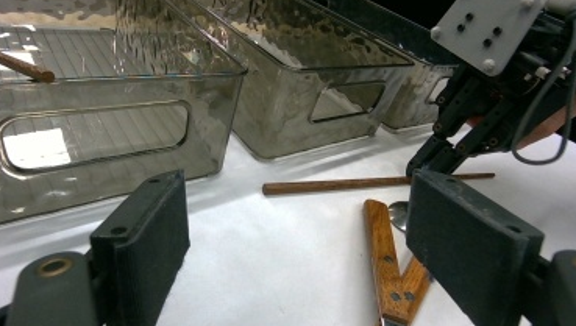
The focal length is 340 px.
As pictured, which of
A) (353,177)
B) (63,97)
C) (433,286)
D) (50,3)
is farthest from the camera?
(50,3)

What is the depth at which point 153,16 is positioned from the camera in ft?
0.902

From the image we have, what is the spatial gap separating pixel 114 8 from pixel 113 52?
0.061m

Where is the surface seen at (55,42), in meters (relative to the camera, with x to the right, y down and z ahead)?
(-0.221, -0.114, 0.307)

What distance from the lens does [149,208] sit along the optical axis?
0.075 m

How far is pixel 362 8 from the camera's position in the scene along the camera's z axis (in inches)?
20.62

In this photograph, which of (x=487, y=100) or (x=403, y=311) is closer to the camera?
(x=403, y=311)

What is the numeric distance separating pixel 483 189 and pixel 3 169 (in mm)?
354

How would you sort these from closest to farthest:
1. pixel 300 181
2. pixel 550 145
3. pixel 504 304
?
pixel 504 304 < pixel 300 181 < pixel 550 145

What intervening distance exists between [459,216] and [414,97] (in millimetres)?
288

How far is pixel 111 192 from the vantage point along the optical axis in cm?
18.0

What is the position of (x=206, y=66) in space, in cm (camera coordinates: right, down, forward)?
(-5.4, -6.4, 22.2)

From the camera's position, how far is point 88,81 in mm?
137

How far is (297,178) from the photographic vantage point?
0.251 m

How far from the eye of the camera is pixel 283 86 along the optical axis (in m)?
0.220

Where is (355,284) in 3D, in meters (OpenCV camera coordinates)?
(0.037, 0.068, 0.190)

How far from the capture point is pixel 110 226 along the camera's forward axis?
0.066 metres

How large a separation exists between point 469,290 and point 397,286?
0.104 m

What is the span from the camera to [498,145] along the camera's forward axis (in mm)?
251

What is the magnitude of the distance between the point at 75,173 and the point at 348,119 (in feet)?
0.682

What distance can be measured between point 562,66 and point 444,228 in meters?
0.198

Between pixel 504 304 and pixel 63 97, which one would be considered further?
pixel 63 97

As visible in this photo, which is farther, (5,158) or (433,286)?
(433,286)
